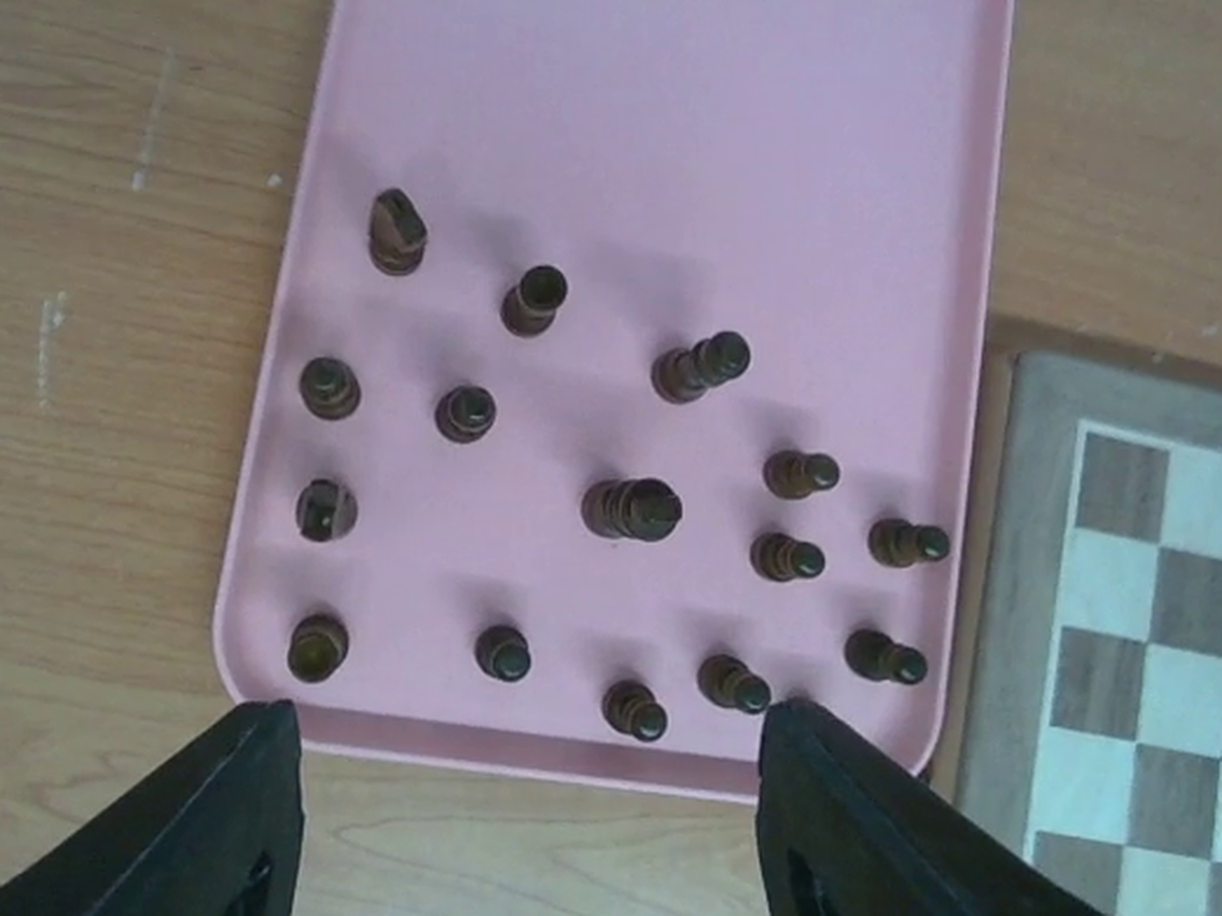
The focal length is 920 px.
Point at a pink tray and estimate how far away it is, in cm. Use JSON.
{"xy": [699, 87], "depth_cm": 30.1}
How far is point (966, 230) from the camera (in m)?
0.305
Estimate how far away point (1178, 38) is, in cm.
33.3
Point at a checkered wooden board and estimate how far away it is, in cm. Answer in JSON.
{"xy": [1155, 800], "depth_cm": 27.5}
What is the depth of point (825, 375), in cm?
29.7
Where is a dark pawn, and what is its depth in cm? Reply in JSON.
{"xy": [886, 660], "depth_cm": 27.0}
